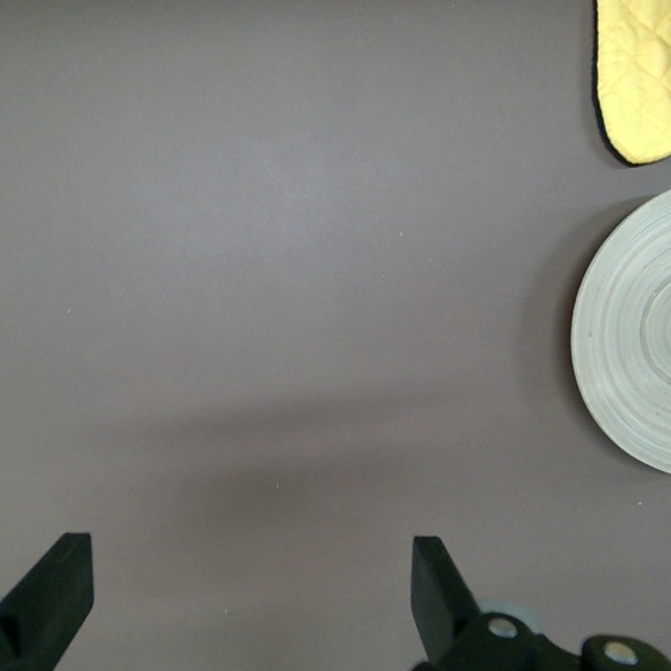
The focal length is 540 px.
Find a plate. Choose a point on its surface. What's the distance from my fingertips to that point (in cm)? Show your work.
Where the fingertips would meet: pixel (255, 546), depth ≈ 16.4 cm
Plate: pixel (650, 308), depth ≈ 53.3 cm
Forward = object depth - fingertip depth = 53.3 - 16.4 = 36.9 cm
Right of the fingertips ≈ 36.8 cm
Down from the fingertips ≈ -9.5 cm
Total distance = √(forward² + right² + down²) = √(36.9² + 36.8² + (-9.5)²) = 53.0 cm
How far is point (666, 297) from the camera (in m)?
0.533
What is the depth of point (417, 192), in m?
0.537
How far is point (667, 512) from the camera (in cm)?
57.5
